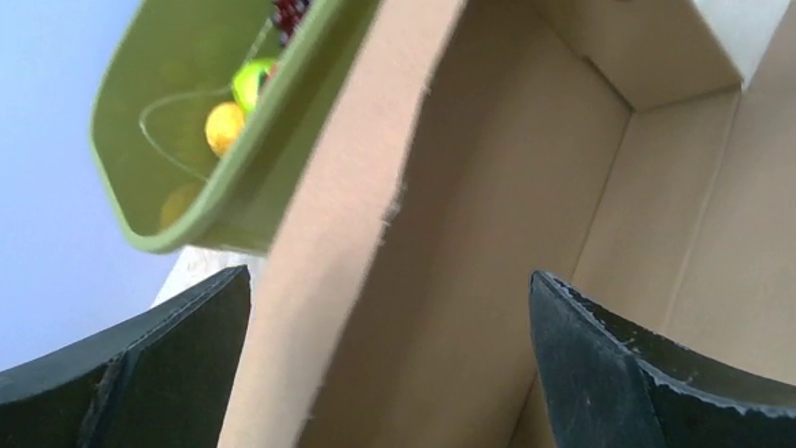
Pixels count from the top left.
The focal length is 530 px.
If the green apple were knocked straight sideways toward the closer of the photo's left and right edges, which edge would it head for, left or right? -> Left
From the wrist camera's view, which side of the green apple faces toward the gripper: right or left? -> Right
